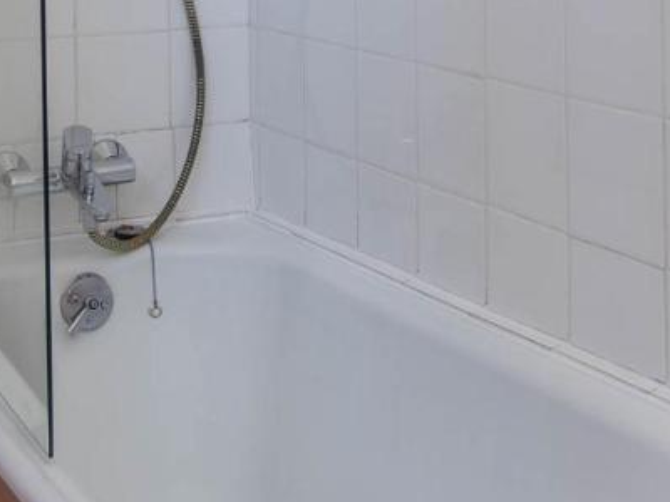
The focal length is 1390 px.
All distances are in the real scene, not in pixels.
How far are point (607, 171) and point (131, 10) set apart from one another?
3.05 feet

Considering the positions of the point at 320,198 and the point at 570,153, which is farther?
the point at 320,198

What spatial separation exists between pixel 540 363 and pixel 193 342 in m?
0.67

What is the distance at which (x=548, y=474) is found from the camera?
62.1 inches

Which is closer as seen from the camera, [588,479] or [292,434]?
[588,479]

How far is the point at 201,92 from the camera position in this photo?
2.18m

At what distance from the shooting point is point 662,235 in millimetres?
1474

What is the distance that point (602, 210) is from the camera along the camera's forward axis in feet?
5.08

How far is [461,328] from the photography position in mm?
1737

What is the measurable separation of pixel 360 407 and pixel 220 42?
679 mm

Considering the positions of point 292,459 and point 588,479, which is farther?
point 292,459

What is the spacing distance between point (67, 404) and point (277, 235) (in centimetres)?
44

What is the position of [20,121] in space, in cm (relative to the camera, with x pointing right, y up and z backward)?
(-31, 13, -133)

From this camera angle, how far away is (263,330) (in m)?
2.10

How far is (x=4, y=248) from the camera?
144 cm

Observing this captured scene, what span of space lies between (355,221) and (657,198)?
62 centimetres

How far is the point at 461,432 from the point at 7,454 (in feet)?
1.90

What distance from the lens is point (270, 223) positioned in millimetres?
2237

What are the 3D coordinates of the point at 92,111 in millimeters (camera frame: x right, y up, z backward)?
(-383, 221, -2164)

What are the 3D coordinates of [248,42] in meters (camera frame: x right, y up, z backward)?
(-0.14, 0.34, -2.24)

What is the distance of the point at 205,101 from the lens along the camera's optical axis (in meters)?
2.22
